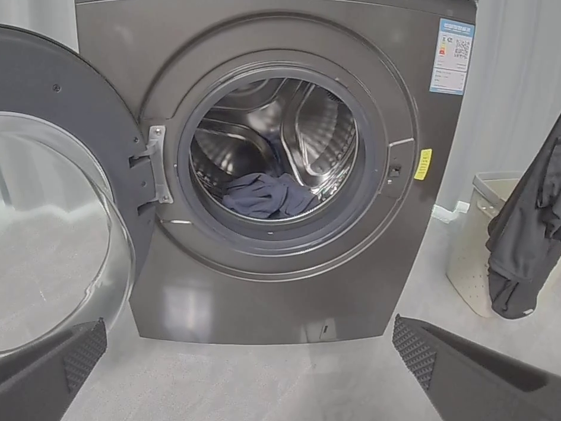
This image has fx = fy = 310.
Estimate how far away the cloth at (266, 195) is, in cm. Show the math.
Real span: about 19.6 cm
Opposite edges: (224, 195), (313, 195)
Span in the image = 313 - 224 = 89 px
Distance from the camera = focal length * real span / span in the image = 310 * 19.6 / 89 = 68.3 cm
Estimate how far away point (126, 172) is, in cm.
39.9
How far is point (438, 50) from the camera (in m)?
0.392
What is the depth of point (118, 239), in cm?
33.2
